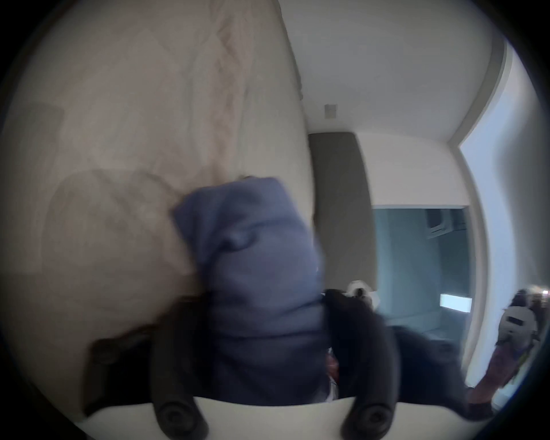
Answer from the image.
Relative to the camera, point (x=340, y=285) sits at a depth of 1.057 metres.
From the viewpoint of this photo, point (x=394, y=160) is 1.233 metres away.
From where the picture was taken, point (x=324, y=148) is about 1.376 metres away.
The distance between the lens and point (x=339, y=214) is 1.188 metres.
